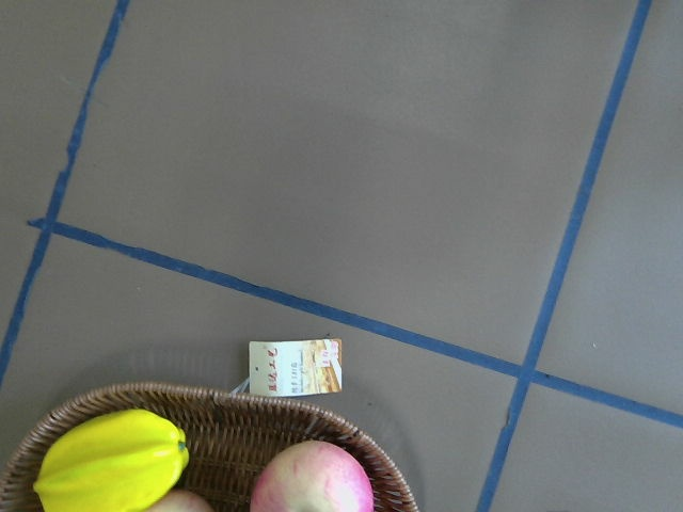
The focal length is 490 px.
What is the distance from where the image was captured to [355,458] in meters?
0.355

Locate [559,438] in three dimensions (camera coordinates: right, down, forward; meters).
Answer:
(0.170, 0.145, 0.387)

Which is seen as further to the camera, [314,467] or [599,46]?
[599,46]

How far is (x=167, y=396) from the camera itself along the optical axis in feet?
1.150

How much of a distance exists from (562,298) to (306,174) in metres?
0.225

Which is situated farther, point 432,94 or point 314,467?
point 432,94

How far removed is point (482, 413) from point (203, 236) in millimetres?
263

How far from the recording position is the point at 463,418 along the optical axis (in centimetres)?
38.9

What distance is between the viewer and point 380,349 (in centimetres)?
39.1

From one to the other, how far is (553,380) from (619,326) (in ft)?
0.219

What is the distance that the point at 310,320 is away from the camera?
39.3 cm

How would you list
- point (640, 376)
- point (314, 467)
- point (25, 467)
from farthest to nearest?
point (640, 376)
point (25, 467)
point (314, 467)

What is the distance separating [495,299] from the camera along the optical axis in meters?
0.390

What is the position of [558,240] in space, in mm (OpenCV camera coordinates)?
(170, -11, 390)

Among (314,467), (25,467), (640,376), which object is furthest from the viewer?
(640,376)

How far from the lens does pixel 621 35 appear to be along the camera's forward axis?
39.1cm

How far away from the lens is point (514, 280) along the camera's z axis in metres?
0.390

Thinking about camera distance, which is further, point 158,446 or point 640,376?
point 640,376

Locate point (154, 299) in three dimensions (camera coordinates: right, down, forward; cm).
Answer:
(-15.2, 3.6, 39.7)

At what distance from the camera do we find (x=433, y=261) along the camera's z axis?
0.392 metres

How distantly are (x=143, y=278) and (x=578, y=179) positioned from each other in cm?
35.6

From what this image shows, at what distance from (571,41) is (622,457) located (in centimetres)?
33.1

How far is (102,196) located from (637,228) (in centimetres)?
42.7
